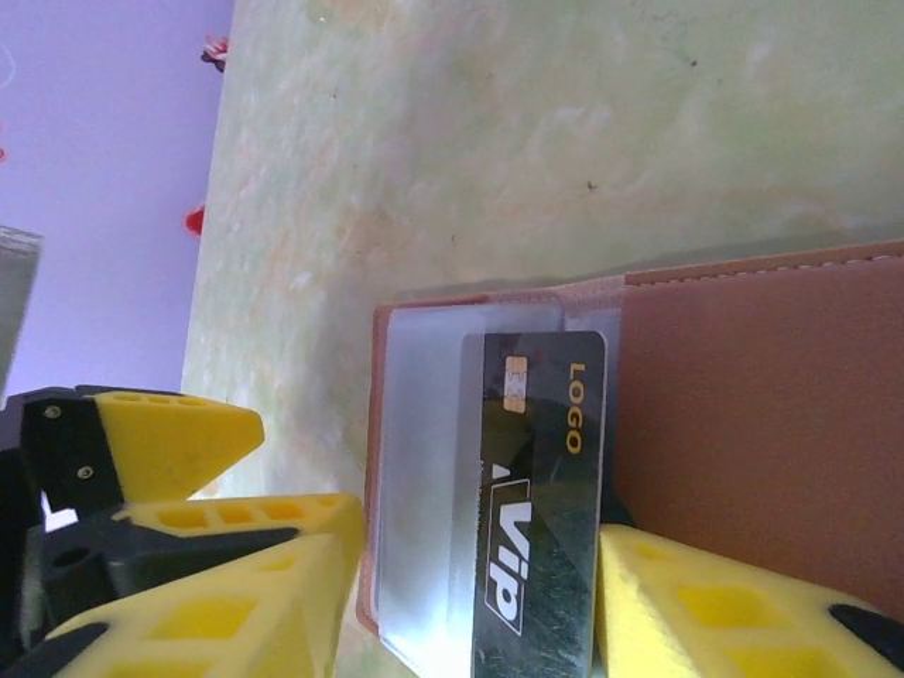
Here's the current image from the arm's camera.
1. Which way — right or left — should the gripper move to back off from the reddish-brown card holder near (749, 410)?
left
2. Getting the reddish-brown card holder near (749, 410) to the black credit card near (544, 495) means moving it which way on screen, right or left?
left
